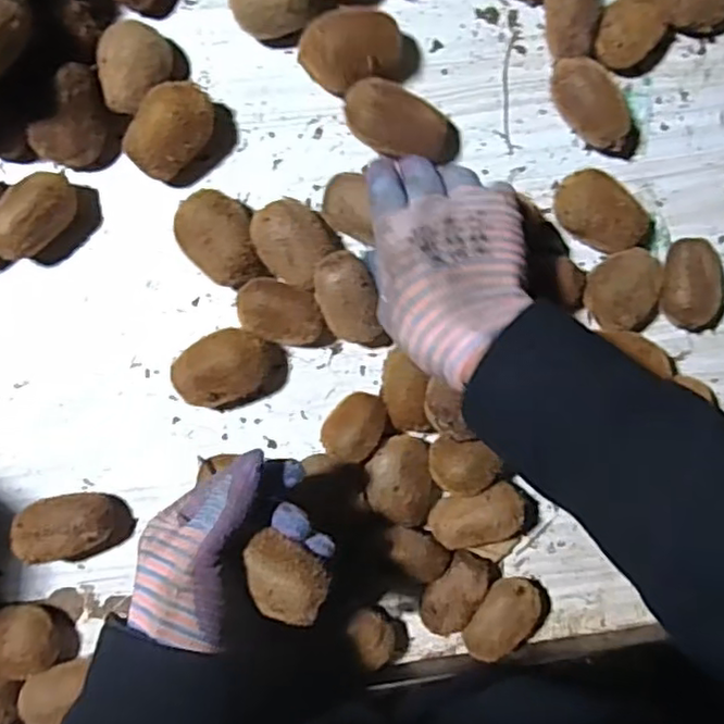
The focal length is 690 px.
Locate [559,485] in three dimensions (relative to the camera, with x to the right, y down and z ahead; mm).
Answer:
(107, 66, 366)

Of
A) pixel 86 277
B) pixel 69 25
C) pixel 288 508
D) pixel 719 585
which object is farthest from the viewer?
pixel 86 277

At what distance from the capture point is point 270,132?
0.50 metres

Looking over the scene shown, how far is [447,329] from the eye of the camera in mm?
387

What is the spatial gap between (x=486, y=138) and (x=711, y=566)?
321mm

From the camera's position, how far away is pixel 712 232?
49.6cm

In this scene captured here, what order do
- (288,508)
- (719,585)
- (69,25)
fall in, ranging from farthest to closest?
(69,25) > (288,508) > (719,585)

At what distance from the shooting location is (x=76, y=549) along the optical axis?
0.49 metres

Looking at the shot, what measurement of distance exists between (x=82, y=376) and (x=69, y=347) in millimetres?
23

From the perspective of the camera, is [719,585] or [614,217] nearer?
[719,585]

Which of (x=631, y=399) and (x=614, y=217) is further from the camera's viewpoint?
(x=614, y=217)

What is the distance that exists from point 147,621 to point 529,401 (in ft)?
0.75

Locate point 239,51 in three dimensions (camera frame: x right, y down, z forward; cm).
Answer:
(-8.6, -22.3, 49.3)

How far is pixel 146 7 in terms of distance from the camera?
0.47 meters

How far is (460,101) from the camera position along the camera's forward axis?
1.621ft

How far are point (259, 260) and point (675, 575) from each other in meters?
0.32

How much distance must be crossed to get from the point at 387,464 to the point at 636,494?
0.18 metres

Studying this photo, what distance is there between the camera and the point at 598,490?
35.6 cm

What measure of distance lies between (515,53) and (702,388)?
274 millimetres

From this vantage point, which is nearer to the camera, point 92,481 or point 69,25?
point 69,25

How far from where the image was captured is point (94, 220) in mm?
508

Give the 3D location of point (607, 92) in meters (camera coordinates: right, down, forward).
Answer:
(0.166, -0.181, 0.452)

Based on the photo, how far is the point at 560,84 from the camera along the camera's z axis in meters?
0.46
